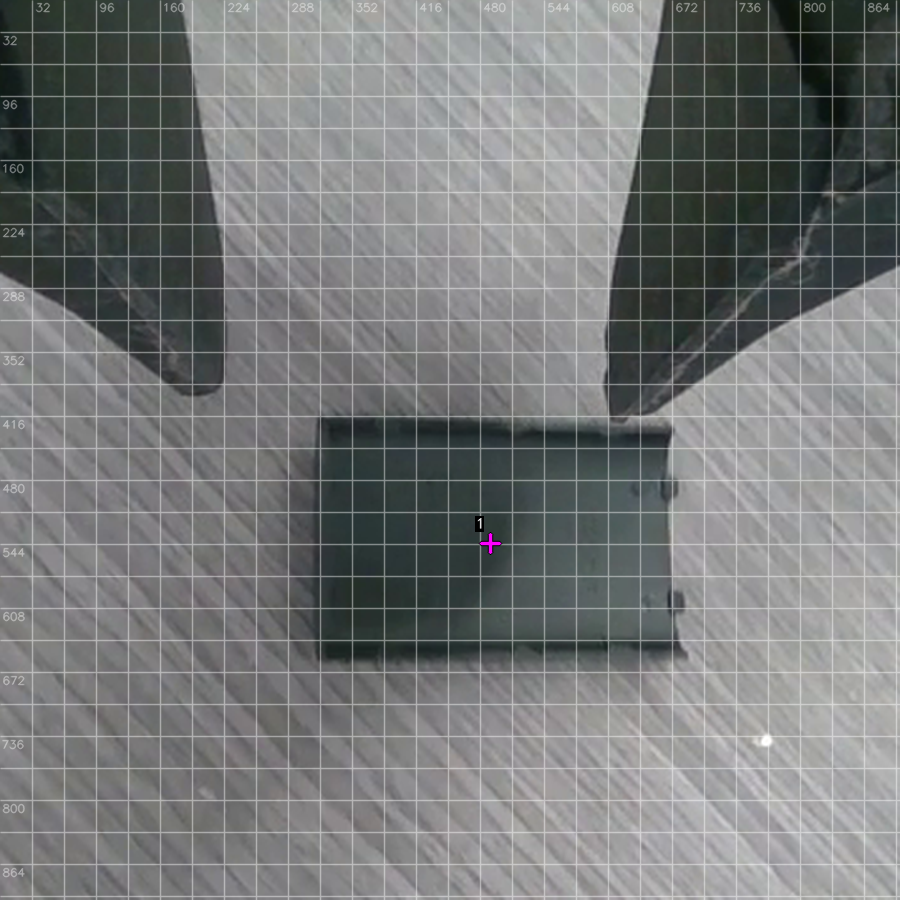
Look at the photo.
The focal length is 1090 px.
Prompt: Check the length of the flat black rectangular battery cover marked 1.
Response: 61 millimetres

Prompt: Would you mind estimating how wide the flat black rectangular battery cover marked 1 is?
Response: 38 millimetres

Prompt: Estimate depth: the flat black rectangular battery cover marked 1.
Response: 180 millimetres

